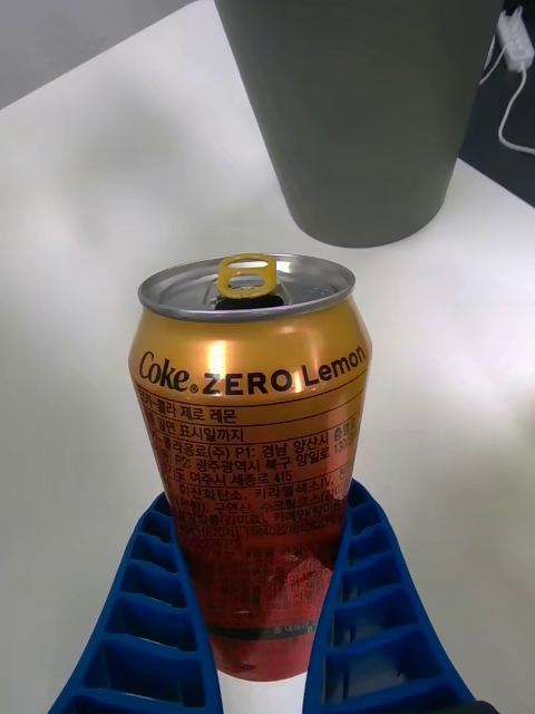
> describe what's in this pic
A blue-fingered gripper is around an opened gold and red Coke Zero Lemon can on a white surface, with a dark gray bin-like container behind it and a white cable at the upper right.
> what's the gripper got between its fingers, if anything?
It has a gold and red soda can between its fingers.
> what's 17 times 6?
102
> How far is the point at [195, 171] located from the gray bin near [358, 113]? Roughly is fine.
approximately 29 cm
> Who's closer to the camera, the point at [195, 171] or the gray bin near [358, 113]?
the gray bin near [358, 113]
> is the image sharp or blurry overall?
mostly sharp, slightly soft
